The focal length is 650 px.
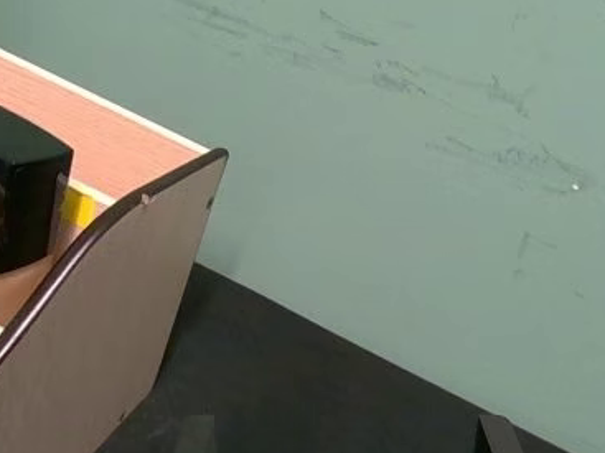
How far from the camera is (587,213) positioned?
14.49 inches

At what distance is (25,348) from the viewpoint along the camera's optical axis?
181 millimetres

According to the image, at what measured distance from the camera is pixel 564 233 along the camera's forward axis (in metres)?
0.376

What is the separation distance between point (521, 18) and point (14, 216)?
27.6 cm

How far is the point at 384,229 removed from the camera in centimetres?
41.0

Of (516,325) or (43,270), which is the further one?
(516,325)

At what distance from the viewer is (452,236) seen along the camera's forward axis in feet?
1.305

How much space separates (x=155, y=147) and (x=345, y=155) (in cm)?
15.6

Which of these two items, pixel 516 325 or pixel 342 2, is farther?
pixel 516 325

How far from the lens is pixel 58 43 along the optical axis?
0.443 metres

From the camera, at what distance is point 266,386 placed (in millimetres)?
359

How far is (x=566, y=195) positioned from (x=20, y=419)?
0.302 m

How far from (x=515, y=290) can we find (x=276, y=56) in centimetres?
20.5

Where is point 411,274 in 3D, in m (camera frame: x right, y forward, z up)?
(0.070, 0.414, -0.031)

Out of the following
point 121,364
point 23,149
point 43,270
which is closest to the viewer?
point 23,149

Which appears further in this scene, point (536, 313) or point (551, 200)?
point (536, 313)

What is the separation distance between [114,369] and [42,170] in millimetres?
98

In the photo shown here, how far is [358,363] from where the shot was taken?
0.403m

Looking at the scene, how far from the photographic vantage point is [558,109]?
0.355m

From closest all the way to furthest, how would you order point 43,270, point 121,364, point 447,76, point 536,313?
point 43,270, point 121,364, point 447,76, point 536,313

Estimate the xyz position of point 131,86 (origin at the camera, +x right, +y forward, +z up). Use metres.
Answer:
(-0.114, 0.436, 0.094)

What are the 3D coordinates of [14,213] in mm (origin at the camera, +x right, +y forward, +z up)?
(-87, 196, 4)

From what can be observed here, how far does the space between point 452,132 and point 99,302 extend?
0.237 meters
